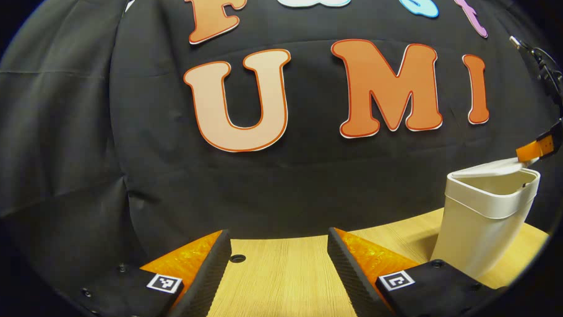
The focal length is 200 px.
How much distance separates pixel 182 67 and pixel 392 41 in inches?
23.95

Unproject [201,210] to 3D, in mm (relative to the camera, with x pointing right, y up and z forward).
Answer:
(-239, -184, 549)

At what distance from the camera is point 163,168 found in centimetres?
49.3

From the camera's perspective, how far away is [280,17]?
0.408m

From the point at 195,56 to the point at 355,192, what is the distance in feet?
2.062

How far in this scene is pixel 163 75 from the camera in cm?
45.4

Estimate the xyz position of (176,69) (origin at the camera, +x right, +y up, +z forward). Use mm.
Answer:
(-308, 291, 466)

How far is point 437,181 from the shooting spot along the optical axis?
485 mm

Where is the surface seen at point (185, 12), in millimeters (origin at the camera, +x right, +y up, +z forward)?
(-307, 524, 411)

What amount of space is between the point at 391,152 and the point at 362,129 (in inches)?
4.69

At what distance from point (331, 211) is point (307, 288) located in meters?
0.260

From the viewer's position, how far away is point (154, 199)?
1.594ft

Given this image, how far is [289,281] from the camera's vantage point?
15.15 inches

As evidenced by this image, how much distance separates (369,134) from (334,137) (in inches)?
3.73

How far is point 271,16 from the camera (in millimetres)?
409

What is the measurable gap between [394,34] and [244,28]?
1.409 ft

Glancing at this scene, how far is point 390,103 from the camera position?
44.0cm

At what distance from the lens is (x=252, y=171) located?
1.716 feet
